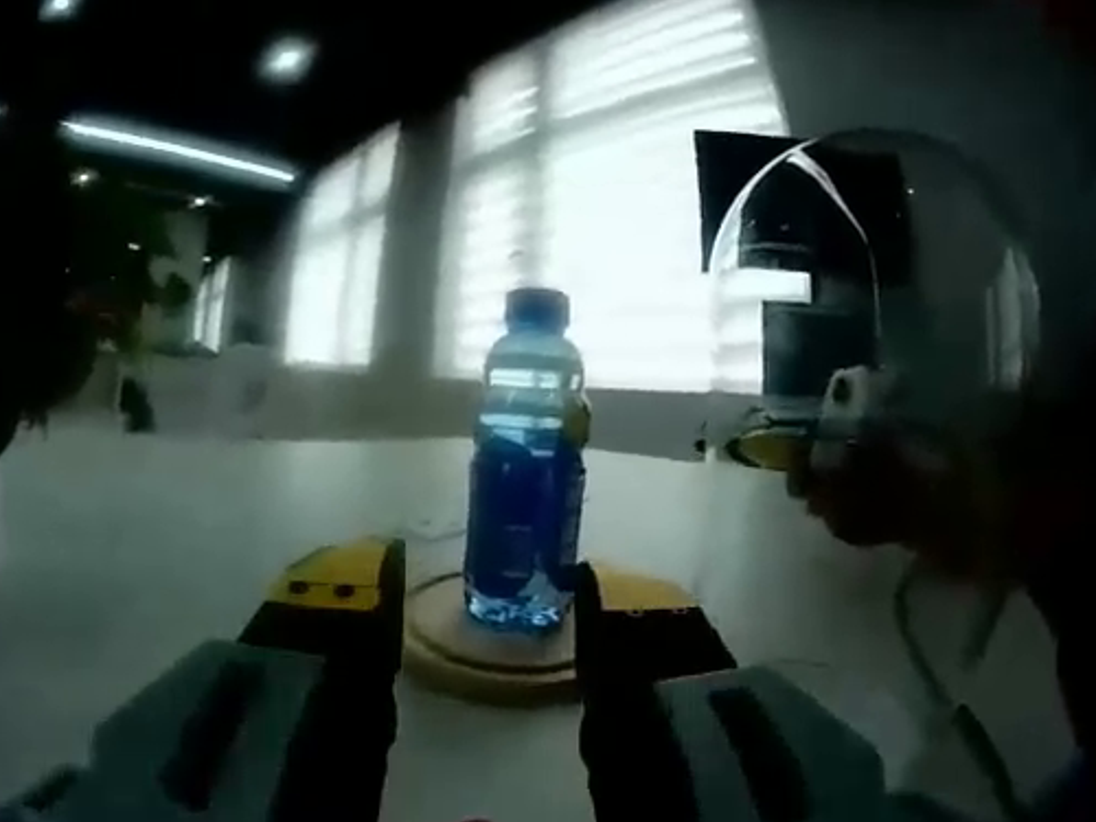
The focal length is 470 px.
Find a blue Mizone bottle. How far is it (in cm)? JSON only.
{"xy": [522, 478], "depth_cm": 25.2}
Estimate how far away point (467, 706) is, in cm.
18.4
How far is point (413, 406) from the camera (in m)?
2.45
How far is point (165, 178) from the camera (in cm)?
345.8
